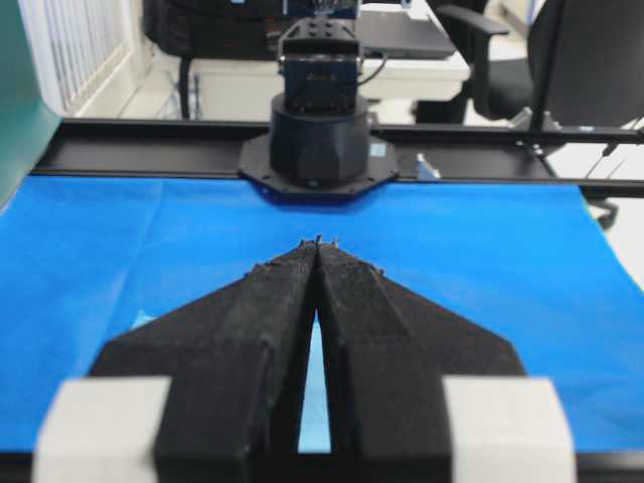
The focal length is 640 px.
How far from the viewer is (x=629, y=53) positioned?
3.479ft

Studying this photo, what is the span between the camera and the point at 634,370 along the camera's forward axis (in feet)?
0.291

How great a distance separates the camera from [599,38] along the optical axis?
1.027 meters

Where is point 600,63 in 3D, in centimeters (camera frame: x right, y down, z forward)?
(48.1, -28.8, 105.7)

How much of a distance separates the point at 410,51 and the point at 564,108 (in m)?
0.318

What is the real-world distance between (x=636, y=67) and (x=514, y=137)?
2.260ft

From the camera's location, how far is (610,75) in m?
1.078

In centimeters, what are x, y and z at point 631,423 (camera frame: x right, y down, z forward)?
(4.5, 2.6, 8.8)

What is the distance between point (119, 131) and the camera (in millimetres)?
541

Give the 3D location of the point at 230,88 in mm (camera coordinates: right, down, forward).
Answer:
(-128, -241, 1032)

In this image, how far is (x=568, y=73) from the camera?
3.445 ft

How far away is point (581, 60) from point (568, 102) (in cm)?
7.3

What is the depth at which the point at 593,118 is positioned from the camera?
112.2 centimetres

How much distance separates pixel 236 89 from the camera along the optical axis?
1.033m

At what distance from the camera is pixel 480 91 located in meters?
1.245
